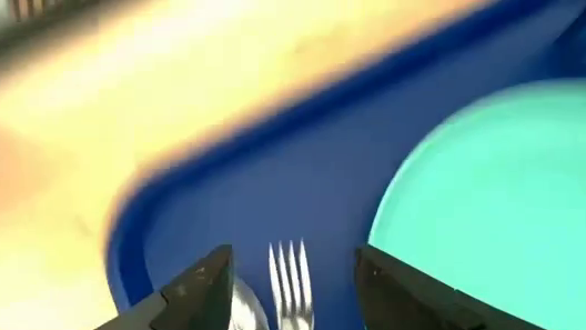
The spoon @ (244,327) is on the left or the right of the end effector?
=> Left
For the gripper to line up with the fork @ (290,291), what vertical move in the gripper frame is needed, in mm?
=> Down 84 mm
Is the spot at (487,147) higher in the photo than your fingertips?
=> Yes
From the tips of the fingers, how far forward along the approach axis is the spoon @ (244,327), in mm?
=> 95 mm
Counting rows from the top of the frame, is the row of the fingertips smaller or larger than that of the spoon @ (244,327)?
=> Smaller
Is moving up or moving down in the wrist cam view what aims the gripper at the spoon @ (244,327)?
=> Down
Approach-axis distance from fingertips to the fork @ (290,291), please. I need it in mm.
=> 112 mm
